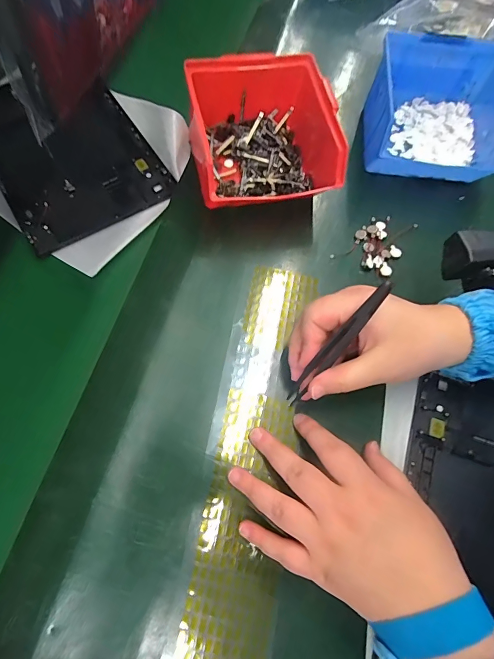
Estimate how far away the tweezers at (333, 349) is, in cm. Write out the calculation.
Edges: (390, 282), (291, 403)
Real size across the line of sight ≈ 11.1 cm
Apparent size = √((390 - 291)² + (403 - 282)²) = 156 px
Focal length ≈ 370 px
Depth = focal length · real size / apparent size = 370 · 11.1 / 156 = 26.3 cm
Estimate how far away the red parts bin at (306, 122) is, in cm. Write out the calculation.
Edges: (189, 135), (345, 136)
Real size across the line of sight ≈ 14.6 cm
Apparent size = √((345 - 189)² + (136 - 135)²) = 156 px
Depth = focal length · real size / apparent size = 370 · 14.6 / 156 = 34.6 cm
